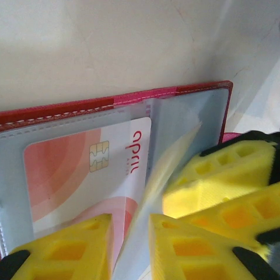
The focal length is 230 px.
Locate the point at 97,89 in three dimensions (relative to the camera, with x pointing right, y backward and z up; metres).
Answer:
(-0.016, -0.083, 0.019)

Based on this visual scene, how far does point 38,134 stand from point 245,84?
161 mm

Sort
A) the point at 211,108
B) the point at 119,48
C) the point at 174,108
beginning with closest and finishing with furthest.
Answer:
the point at 119,48
the point at 174,108
the point at 211,108

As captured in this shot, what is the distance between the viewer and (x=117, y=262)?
12.5cm

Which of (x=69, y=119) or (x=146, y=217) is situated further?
(x=146, y=217)

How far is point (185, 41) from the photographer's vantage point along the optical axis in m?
0.110

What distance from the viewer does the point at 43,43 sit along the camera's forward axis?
6.4cm

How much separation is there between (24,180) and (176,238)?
50 millimetres

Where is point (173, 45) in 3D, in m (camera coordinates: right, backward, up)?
(0.015, -0.105, 0.043)

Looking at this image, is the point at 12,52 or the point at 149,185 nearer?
the point at 12,52

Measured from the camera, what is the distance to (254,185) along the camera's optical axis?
0.407 feet

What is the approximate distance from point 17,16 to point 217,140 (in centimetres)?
13.7

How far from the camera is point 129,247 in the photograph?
12.8cm

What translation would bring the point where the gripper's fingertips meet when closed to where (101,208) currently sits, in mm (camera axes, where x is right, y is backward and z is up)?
(-13, -4, 6)

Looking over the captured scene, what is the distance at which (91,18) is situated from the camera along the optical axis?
7.2cm

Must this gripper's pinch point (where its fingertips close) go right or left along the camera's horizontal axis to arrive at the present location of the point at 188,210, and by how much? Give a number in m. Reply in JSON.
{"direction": "right", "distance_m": 0.030}

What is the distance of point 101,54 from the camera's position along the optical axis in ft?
0.261

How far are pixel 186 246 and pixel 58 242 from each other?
0.040 meters

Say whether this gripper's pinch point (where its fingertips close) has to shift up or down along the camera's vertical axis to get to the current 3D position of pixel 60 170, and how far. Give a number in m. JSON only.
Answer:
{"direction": "up", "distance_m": 0.024}

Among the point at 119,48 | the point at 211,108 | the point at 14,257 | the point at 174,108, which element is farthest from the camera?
the point at 211,108

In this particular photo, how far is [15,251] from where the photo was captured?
0.203 feet

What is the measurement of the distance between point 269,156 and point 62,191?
101 millimetres

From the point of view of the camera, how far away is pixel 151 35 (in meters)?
0.093

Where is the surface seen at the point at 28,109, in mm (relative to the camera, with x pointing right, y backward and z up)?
(-34, -67, 9)

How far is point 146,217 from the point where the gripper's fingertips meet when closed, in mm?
34

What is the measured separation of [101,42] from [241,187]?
0.100m

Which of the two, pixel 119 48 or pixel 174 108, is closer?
pixel 119 48
